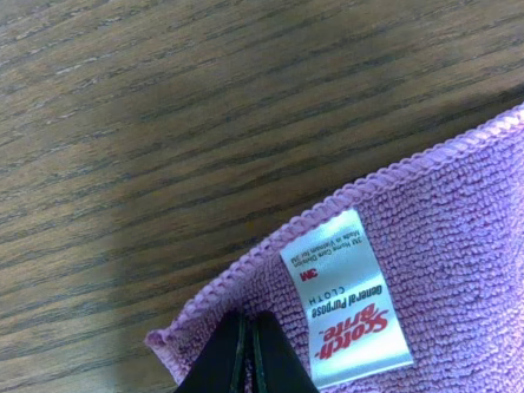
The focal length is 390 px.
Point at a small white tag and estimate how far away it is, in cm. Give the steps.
Location: (358, 345)
Opposite edges: (314, 230), (364, 375)
Size in the image = √((364 - 314)² + (375 - 230)²) = 153 px
Actual size ≈ 3.7 cm
Distance from the camera = focal length · actual size / size in the image = 390 · 3.7 / 153 = 9.4 cm
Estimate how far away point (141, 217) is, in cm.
9.9
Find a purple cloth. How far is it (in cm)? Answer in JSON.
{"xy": [492, 213], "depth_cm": 8.9}
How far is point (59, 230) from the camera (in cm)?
10.0
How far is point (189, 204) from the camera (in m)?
0.098
